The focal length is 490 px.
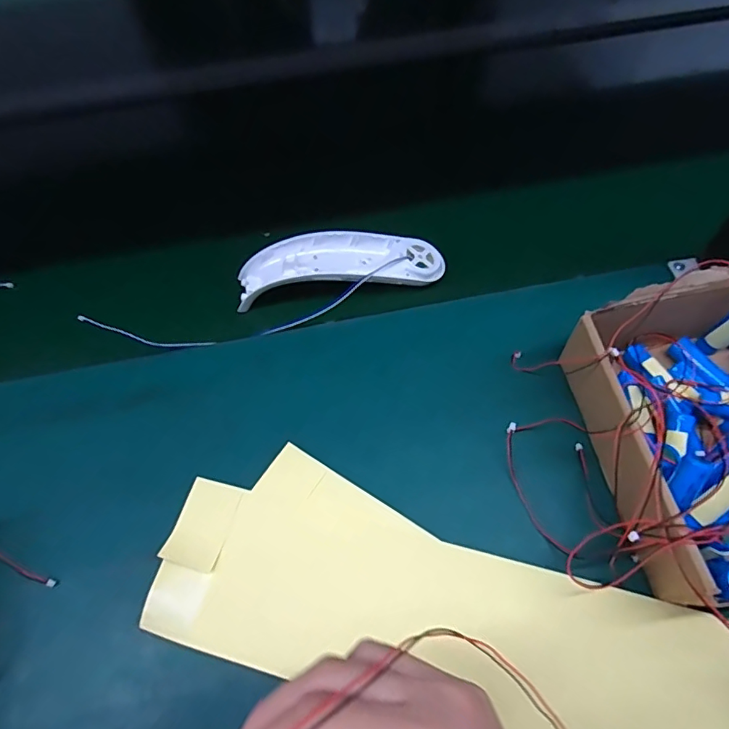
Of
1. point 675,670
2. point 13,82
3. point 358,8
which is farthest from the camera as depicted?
point 358,8

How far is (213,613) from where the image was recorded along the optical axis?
0.345 meters

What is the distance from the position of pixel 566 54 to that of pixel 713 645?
4.387 feet

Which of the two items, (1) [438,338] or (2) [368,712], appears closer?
(2) [368,712]

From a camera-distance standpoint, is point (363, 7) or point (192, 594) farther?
point (363, 7)

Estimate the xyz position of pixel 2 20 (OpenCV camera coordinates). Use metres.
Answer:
(-0.632, -0.601, 0.858)

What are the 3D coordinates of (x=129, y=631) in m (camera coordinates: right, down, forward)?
(-0.165, 0.188, 0.347)

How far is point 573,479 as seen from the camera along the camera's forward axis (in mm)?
379

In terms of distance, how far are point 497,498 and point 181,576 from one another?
24.4 cm

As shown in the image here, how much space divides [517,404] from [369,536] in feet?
0.548

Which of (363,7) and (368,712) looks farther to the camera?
(363,7)

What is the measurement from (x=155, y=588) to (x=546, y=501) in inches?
11.63

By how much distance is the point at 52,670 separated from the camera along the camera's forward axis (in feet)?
1.111

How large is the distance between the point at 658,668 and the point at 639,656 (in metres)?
0.012

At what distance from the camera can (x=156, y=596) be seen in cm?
35.1

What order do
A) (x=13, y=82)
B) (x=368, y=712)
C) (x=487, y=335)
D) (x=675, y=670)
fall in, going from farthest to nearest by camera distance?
(x=13, y=82) > (x=487, y=335) > (x=675, y=670) > (x=368, y=712)

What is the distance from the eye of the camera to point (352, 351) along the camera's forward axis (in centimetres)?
45.0

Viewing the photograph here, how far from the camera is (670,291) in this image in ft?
1.199

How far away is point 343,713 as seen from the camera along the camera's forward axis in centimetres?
16.4

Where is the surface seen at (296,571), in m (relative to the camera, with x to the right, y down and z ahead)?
(-0.049, 0.150, 0.357)

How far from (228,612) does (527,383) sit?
11.53 inches

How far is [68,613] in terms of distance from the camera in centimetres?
36.0

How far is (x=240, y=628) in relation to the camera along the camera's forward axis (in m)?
0.342
